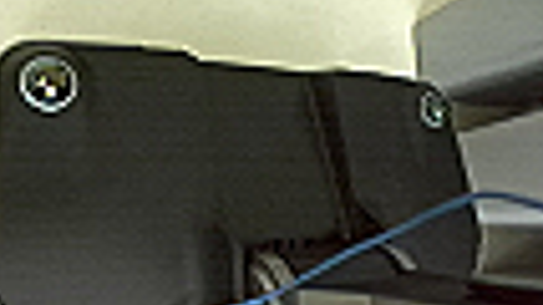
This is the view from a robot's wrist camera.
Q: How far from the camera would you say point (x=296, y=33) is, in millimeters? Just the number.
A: 998
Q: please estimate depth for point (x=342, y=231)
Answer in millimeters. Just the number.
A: 607
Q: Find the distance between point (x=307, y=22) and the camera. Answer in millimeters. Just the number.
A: 1016
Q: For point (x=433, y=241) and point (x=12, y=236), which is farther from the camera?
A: point (x=433, y=241)
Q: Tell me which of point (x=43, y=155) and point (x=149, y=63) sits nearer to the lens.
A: point (x=43, y=155)
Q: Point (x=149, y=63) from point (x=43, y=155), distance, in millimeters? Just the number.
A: 151
